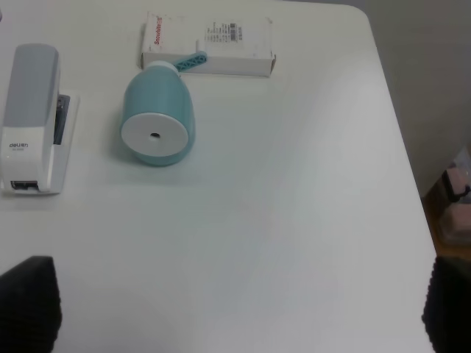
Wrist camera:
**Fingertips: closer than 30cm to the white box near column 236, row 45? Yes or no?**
no

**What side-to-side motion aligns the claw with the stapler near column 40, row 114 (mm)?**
Looks like 166mm to the left.

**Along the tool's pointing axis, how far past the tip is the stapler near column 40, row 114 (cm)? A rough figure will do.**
Around 29cm to go.

